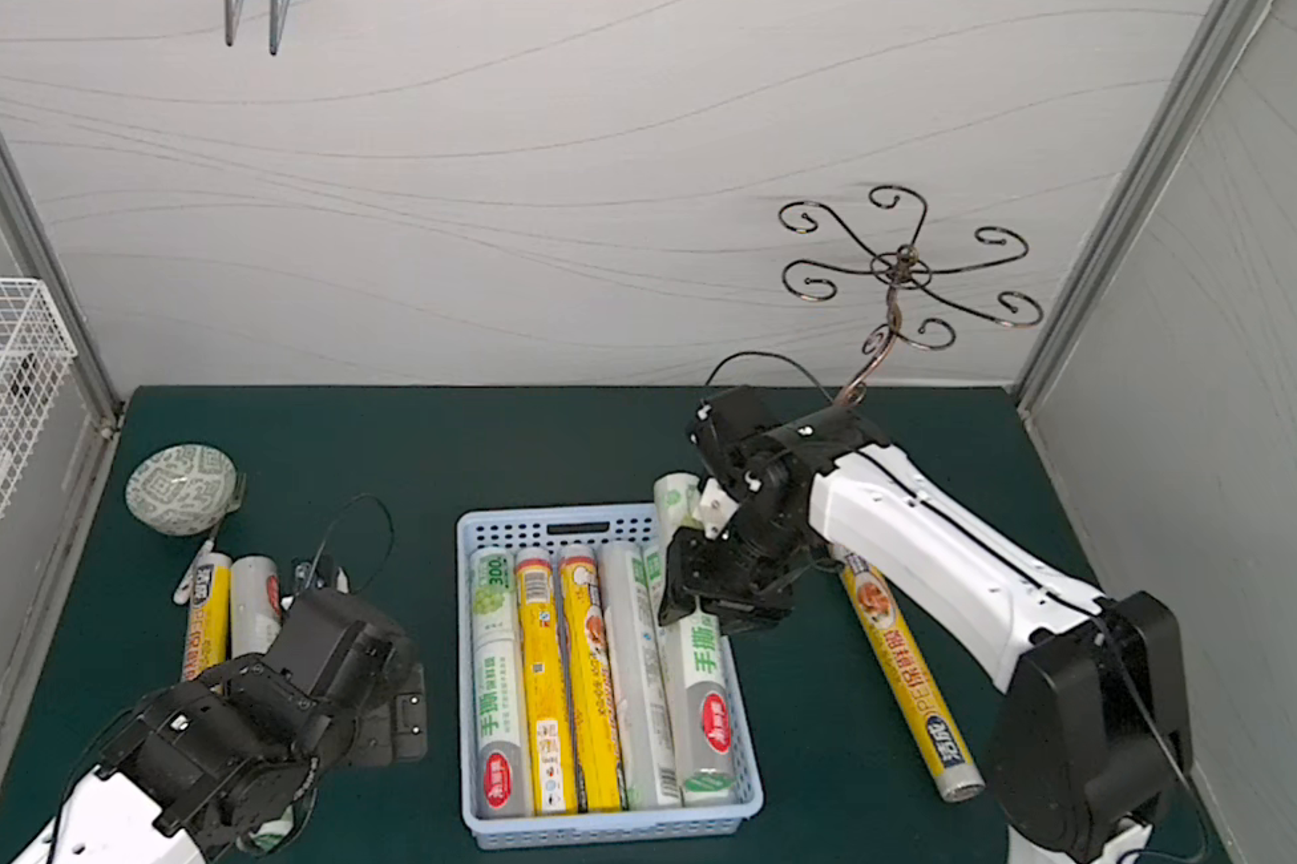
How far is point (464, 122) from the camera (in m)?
0.97
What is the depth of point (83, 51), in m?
0.93
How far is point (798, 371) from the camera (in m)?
0.75
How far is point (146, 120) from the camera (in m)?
0.98
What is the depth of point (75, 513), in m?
1.17
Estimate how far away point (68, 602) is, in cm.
104.2
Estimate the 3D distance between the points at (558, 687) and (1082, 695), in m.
0.52
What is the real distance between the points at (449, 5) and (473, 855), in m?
0.78
